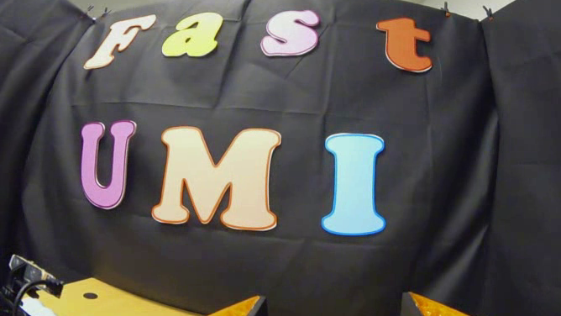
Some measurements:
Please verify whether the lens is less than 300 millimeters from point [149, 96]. nope
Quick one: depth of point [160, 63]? around 828 millimeters
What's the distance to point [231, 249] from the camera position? around 667 millimeters
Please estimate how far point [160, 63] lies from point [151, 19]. around 343 millimeters
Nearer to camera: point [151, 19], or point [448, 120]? point [448, 120]
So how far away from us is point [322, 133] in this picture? around 727 millimeters
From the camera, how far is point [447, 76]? around 749 millimeters
